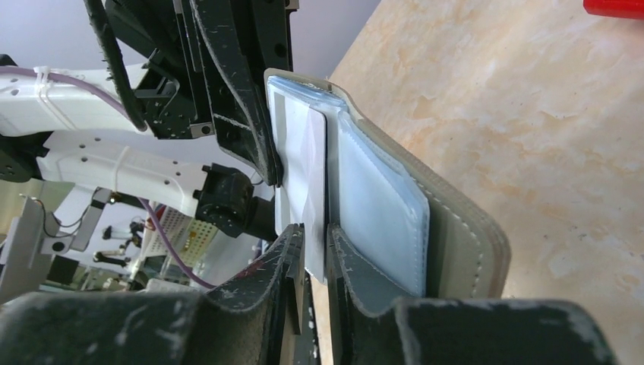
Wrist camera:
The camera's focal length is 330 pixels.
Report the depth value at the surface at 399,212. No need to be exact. 9cm
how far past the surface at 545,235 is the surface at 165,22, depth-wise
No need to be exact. 5cm
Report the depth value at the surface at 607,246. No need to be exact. 18cm
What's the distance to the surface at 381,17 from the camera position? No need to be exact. 56cm
